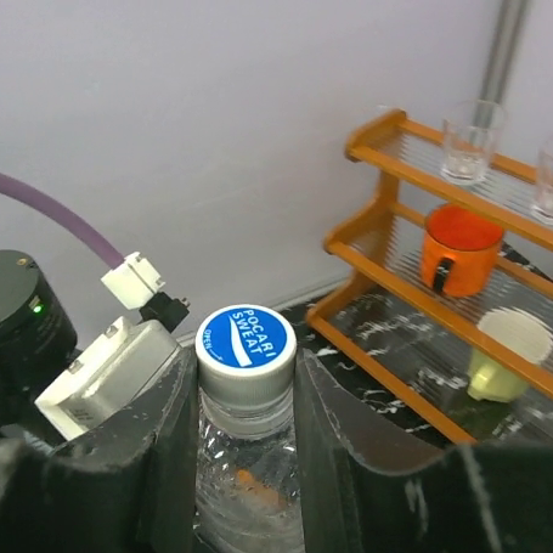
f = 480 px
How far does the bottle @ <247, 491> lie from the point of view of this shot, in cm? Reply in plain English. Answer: The bottle @ <247, 491> sits about 16.3 cm away.
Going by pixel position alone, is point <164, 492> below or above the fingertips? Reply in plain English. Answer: In the 2D image, point <164, 492> is below the fingertips.
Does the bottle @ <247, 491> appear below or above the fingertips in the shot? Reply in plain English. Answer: The bottle @ <247, 491> appears below the fingertips in the shot.
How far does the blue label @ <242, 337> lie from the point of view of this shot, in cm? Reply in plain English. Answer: The blue label @ <242, 337> sits about 13.5 cm away.
